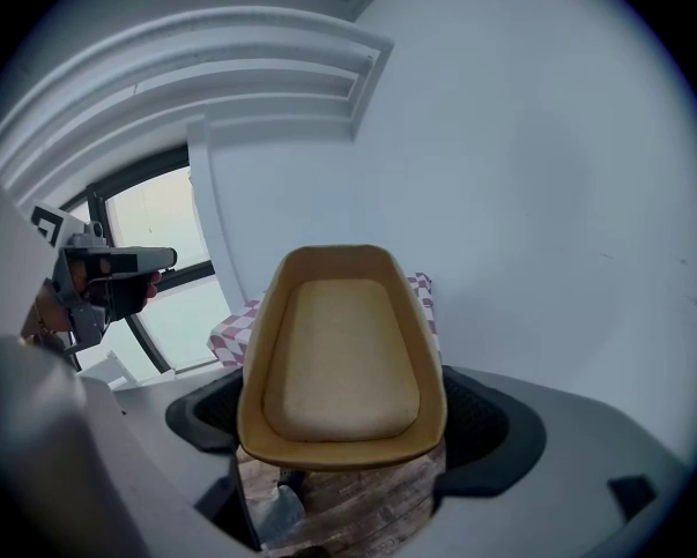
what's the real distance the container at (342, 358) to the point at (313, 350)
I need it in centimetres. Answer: 2.0 centimetres
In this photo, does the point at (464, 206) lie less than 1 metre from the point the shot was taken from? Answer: yes
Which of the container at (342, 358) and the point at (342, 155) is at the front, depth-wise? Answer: the container at (342, 358)
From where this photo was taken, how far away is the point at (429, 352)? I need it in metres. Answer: 0.083 metres
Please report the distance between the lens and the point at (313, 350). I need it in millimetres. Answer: 113 millimetres
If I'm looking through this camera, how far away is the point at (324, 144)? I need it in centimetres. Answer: 97.7 centimetres
